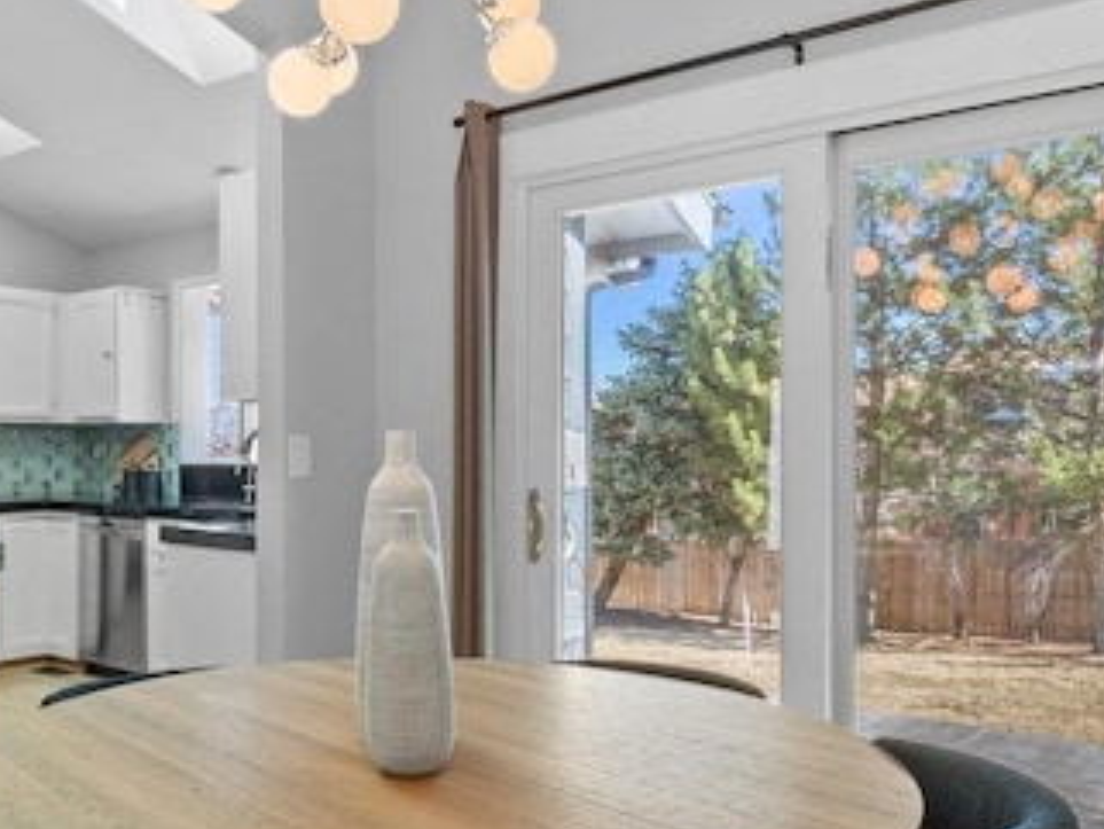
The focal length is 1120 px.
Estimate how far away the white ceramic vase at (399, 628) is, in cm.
145.4
